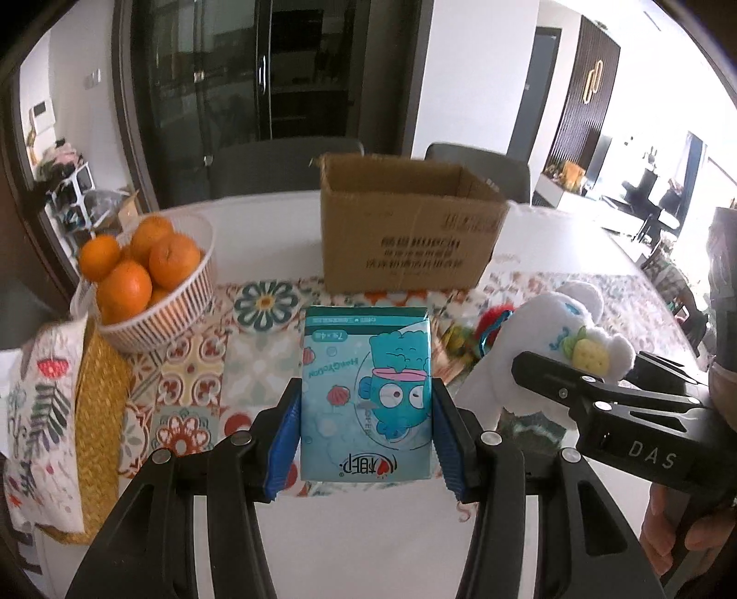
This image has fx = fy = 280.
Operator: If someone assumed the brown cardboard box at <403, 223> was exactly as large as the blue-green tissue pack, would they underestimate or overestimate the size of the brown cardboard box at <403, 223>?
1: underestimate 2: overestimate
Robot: 1: underestimate
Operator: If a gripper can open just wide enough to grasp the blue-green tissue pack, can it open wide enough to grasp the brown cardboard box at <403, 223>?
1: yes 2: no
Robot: 2: no
